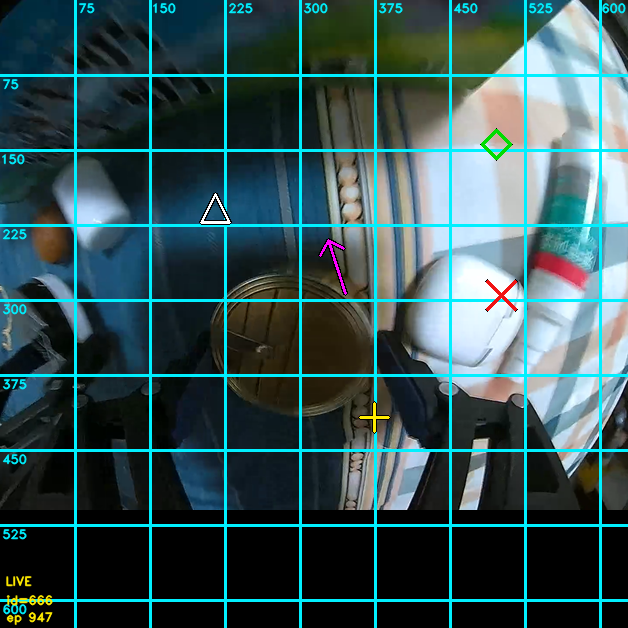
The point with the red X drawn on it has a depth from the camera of 9.6 centimetres.
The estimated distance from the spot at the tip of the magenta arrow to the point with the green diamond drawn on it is 9.3 centimetres.
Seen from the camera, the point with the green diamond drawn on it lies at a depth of 9.6 centimetres.
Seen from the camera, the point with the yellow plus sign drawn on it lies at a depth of 12.2 centimetres.
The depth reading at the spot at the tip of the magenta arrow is 11.0 centimetres.
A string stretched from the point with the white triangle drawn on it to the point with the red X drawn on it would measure 13.1 centimetres.
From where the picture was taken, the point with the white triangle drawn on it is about 11.0 centimetres away.
